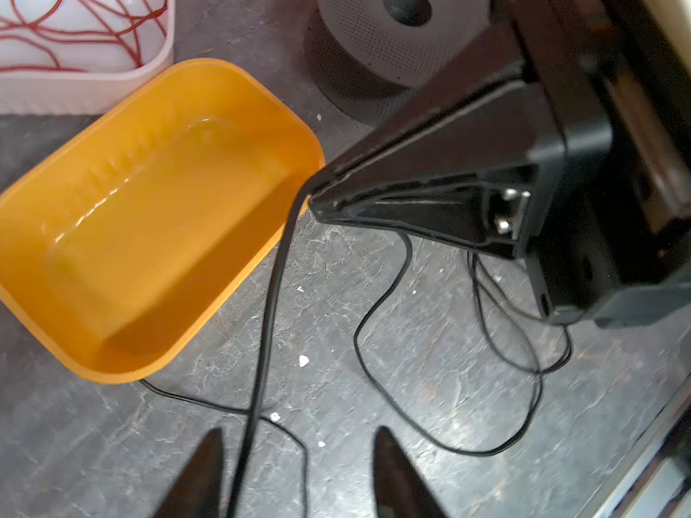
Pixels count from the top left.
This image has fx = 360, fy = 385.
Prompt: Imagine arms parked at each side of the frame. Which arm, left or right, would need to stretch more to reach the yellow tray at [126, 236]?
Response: right

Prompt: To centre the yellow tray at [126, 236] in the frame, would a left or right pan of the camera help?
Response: left

